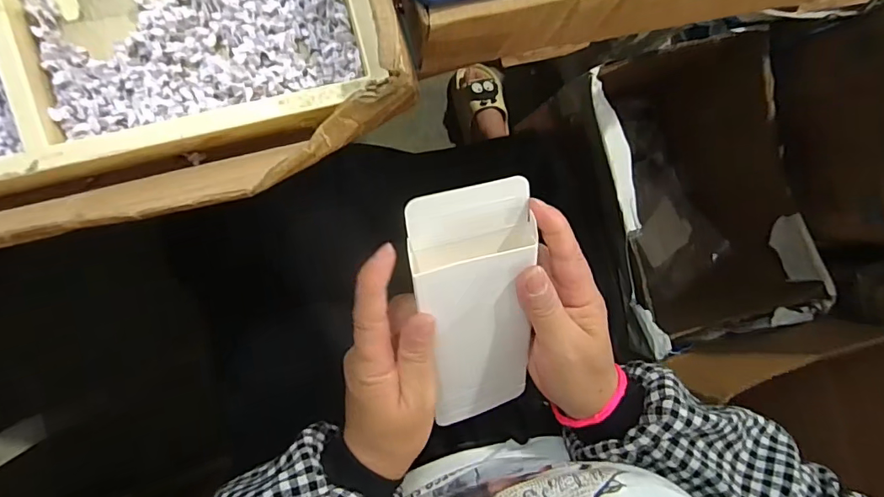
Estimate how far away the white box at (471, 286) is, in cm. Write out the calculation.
Endpoints: (461, 187), (499, 406)
Actual span ≈ 13.3 cm
Span in the image = √((499 - 461)² + (406 - 187)²) = 222 px
Focal length ≈ 480 px
Depth = focal length · actual span / span in the image = 480 · 13.3 / 222 = 28.8 cm
